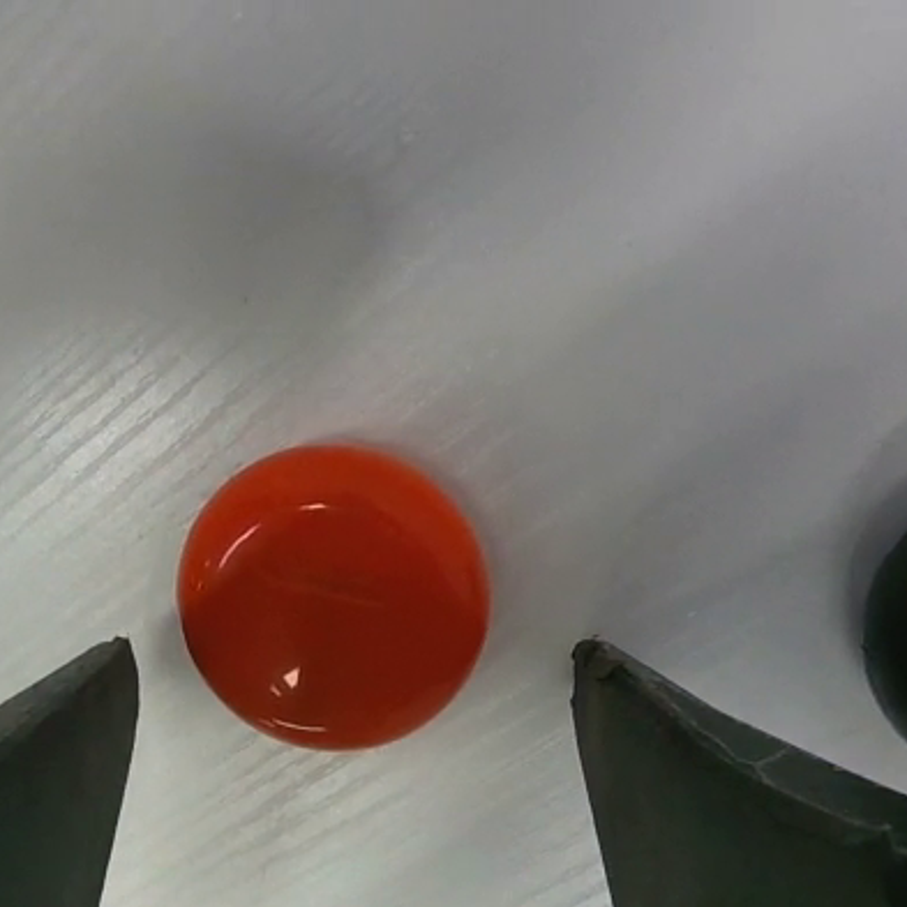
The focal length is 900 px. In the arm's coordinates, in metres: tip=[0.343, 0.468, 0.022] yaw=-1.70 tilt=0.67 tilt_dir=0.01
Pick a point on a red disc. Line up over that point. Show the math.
Red disc: pixel (331, 589)
Spot straight below the gripper: (353, 658)
Error right in the picture ≈ -0.001 m
Error up in the picture ≈ 0.015 m
Picture right, in the arm's axes = (cos(yaw), sin(yaw)) = (cos(-1.70), sin(-1.70)) = (-0.129, -0.992)
Picture up, in the arm's axes = (-sin(yaw), cos(yaw)) = (0.992, -0.129)
Move = error right · picture right + error up · picture up = -0.001 · (-0.129, -0.992) + 0.015 · (0.992, -0.129) = (0.015, -0.001) m
New position = tip + move = (0.343, 0.468) + (0.015, -0.001) = (0.358, 0.467) m
Distance to move = √(0.015² + (-0.001)²) = 0.015 m
Lined up to begin with (within 0.02 m)? 0.015 < 0.02, so yes
